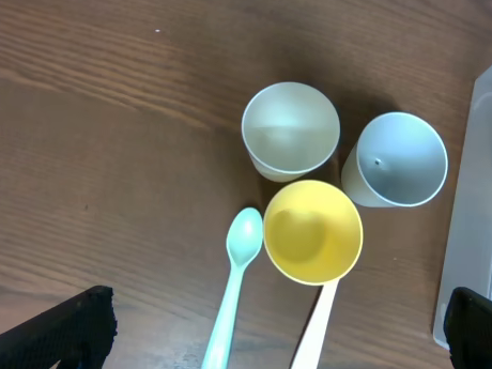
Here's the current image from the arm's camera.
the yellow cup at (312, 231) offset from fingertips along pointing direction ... 21 cm
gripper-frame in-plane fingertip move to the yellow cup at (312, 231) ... 4 cm right and 12 cm down
